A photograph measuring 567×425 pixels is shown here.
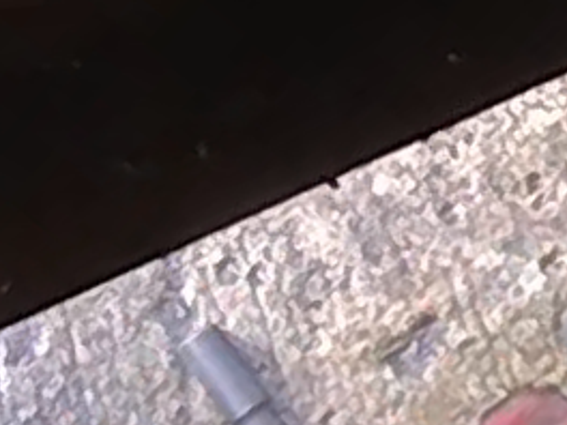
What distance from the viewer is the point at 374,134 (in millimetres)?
161

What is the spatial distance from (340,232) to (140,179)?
0.588 m

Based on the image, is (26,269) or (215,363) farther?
(215,363)

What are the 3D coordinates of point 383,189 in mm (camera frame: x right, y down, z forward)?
(54, -13, 750)

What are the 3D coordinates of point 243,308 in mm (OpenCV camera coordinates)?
(-22, 52, 729)

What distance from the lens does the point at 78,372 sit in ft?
2.326

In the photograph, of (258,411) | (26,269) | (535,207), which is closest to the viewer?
(26,269)

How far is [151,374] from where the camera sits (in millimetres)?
712

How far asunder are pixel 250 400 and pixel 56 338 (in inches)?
4.32

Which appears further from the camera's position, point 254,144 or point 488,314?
point 488,314

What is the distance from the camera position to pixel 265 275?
0.735m

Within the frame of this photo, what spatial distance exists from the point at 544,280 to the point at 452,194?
0.066 metres

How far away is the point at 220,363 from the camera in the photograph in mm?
695

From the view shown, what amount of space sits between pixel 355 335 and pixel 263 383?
0.057m

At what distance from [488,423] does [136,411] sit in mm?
183

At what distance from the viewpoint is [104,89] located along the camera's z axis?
6.14 inches

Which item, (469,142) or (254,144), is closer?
(254,144)

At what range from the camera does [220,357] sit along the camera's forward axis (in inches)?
27.39

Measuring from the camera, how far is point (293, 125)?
6.31 inches

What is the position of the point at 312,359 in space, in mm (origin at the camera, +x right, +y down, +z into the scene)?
(15, 79, 725)

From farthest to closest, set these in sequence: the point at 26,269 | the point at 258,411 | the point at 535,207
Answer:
the point at 535,207, the point at 258,411, the point at 26,269

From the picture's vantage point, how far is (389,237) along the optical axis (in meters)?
0.745

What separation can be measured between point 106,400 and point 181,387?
0.041m
